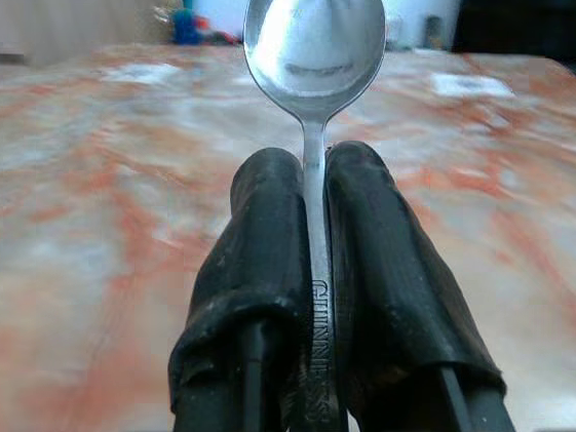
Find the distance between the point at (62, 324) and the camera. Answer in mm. 235
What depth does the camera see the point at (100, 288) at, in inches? 10.2
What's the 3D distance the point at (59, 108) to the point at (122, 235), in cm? 34.9
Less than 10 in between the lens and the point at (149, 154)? nope
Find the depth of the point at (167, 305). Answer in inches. 9.7
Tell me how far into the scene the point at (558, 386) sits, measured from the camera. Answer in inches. 7.7
